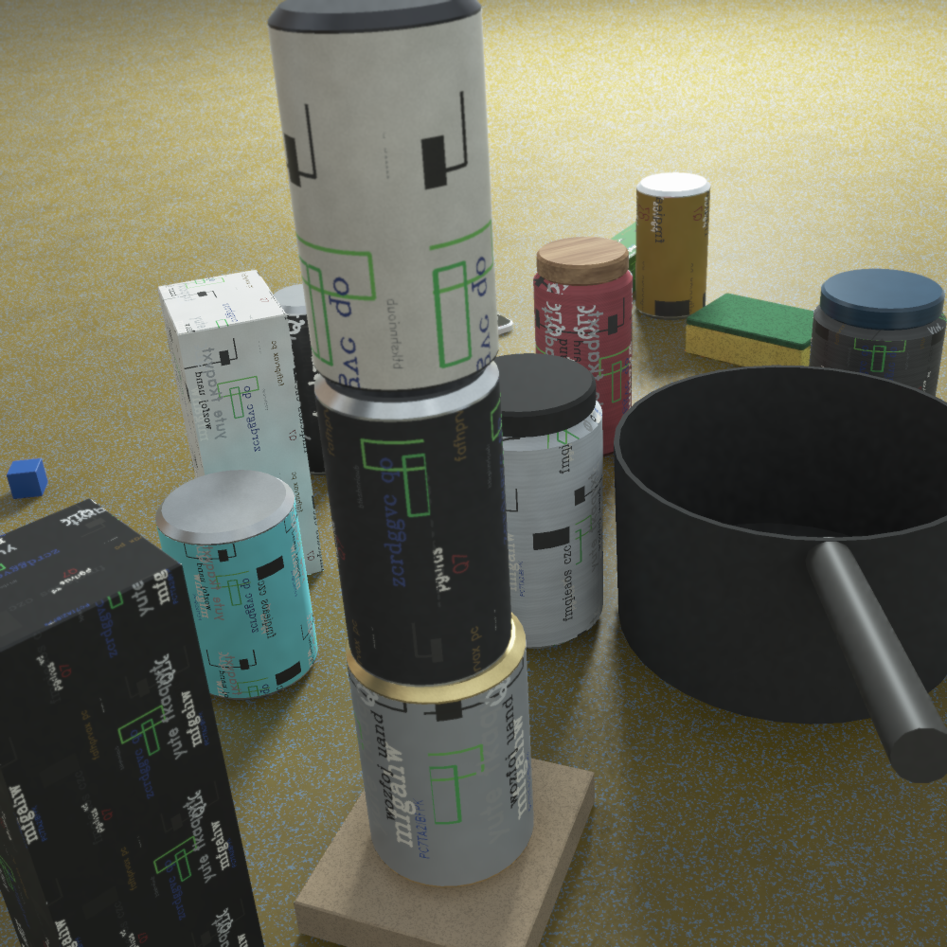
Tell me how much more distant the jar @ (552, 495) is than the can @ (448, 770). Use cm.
Around 15.5 cm, I think.
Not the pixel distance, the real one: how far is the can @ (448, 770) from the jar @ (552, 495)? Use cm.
I get 19.5 cm.
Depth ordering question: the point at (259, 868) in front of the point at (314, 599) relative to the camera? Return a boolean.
true
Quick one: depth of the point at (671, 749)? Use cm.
Estimated at 59.9 cm.
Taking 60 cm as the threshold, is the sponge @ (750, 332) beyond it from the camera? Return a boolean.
true
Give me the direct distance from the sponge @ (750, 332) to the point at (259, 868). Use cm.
Estimated: 61.9 cm.
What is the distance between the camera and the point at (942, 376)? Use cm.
Roughly 95.7 cm from the viewpoint.
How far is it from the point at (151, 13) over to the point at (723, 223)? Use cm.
Close to 237.9 cm.
